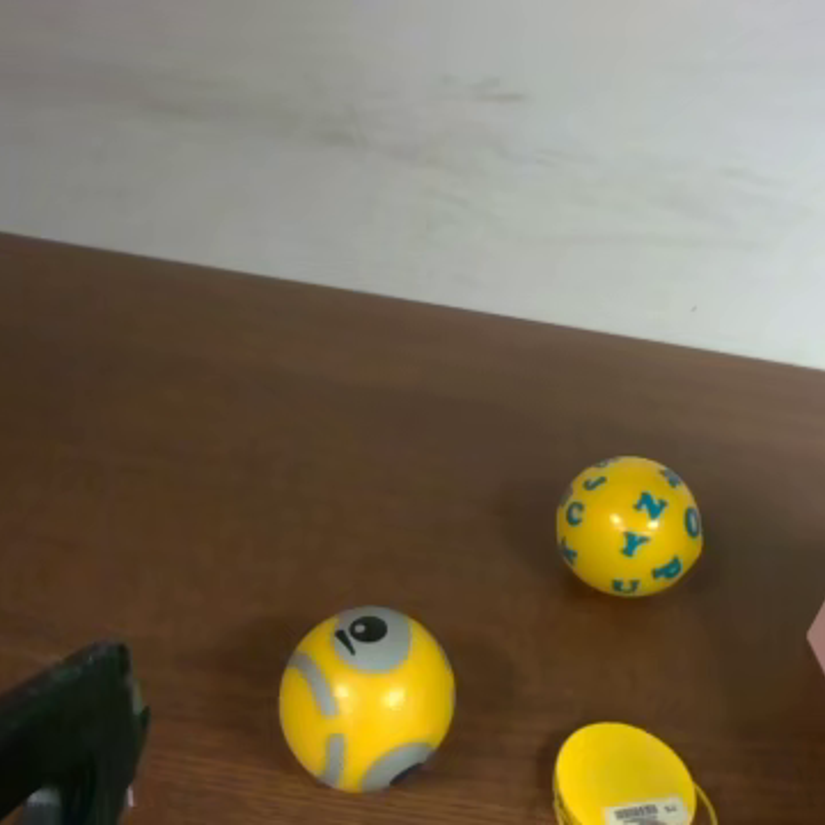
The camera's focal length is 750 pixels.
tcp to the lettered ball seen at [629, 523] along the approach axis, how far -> 0.195 meters
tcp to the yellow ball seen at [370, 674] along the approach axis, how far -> 0.098 meters
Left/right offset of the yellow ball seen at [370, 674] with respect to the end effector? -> Left by 0.040 meters
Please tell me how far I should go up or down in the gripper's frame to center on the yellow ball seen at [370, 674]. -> Down by 0.100 meters
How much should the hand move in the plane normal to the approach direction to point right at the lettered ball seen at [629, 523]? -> Right by 0.054 meters, down by 0.110 meters
